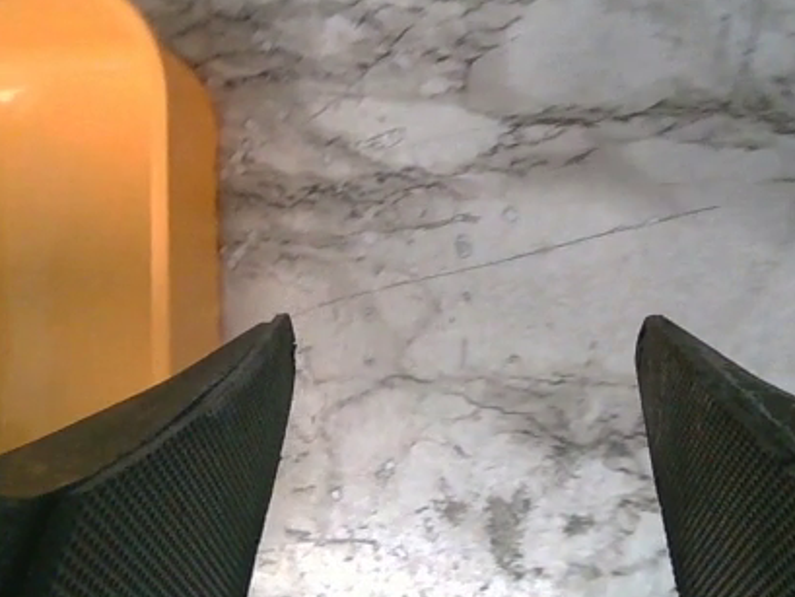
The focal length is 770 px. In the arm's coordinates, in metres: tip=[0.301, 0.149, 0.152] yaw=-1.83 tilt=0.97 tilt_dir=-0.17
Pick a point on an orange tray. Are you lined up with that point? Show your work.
Orange tray: pixel (34, 146)
Spot straight below the gripper: (509, 328)
Offset right in the image ≈ -0.194 m
Offset up in the image ≈ 0.074 m
Image right, in the arm's axes = (cos(yaw), sin(yaw)) = (cos(-1.83), sin(-1.83)) = (-0.256, -0.967)
Image up, in the arm's axes = (-sin(yaw), cos(yaw)) = (0.967, -0.256)
Move = offset right × image right + offset up × image up = -0.194 × (-0.256, -0.967) + 0.074 × (0.967, -0.256) = (0.121, 0.169) m
New position = tip + move = (0.301, 0.149) + (0.121, 0.169) = (0.422, 0.318) m
Distance to move = √(0.121² + 0.169²) = 0.208 m
Lined up (within 0.02 m)? 0.208 ≥ 0.02, so no
